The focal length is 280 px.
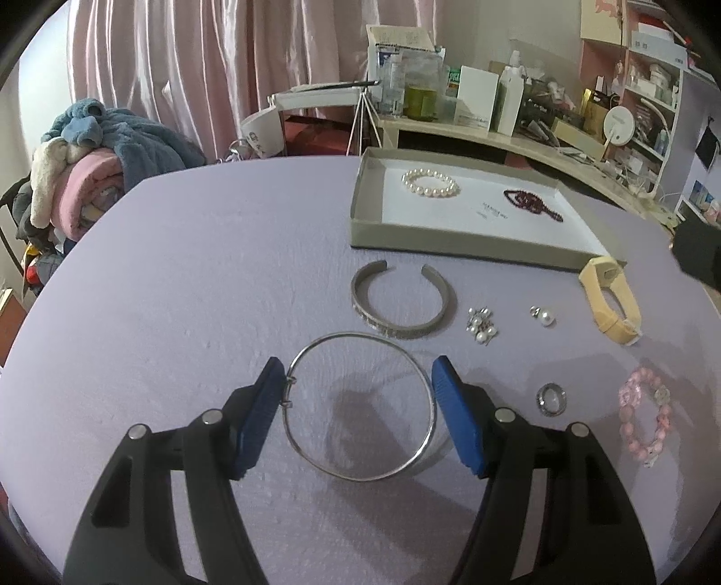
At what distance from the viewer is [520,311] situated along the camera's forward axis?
182mm

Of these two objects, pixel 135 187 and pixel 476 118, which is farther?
pixel 476 118

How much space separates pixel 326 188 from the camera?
0.992ft

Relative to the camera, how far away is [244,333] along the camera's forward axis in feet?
0.55

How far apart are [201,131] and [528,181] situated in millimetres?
1113

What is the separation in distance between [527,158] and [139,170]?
3.758ft

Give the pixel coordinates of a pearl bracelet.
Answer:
(430, 183)

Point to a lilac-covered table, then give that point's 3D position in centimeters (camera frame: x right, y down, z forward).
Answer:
(180,279), at (-15.4, -1.3, 20.3)

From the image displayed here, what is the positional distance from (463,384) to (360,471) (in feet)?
0.22

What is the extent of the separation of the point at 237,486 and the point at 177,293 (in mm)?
157

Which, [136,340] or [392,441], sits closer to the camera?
[392,441]

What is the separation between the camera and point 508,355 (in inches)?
6.22

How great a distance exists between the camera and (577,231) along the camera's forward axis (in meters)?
0.27

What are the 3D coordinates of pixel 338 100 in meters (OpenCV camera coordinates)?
(-0.048, -0.442, 0.518)

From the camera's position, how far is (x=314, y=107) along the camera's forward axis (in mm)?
530

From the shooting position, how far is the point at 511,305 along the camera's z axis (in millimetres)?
186

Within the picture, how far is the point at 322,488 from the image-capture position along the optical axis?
0.11 m

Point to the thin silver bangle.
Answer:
[360, 405]

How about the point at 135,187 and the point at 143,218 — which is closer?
the point at 143,218

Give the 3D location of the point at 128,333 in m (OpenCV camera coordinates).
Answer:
(-0.185, 0.031, 0.163)
